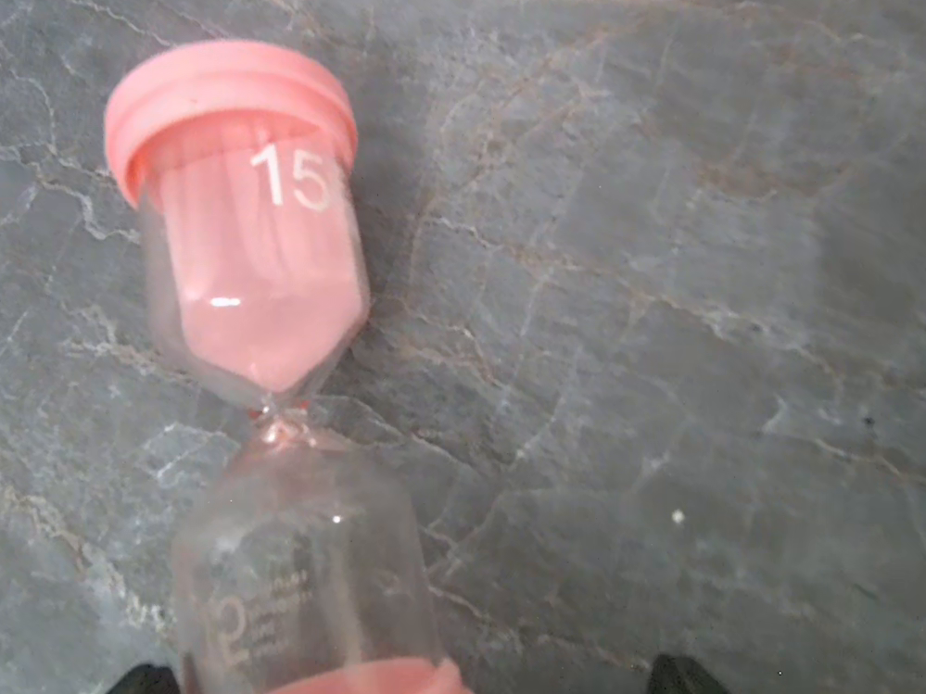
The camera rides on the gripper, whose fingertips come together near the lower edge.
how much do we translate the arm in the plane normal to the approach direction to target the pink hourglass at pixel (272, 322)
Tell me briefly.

It needs 2.3 centimeters left and 4.5 centimeters up.

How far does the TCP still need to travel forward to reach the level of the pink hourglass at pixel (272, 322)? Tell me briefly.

Around 2.8 centimeters forward.

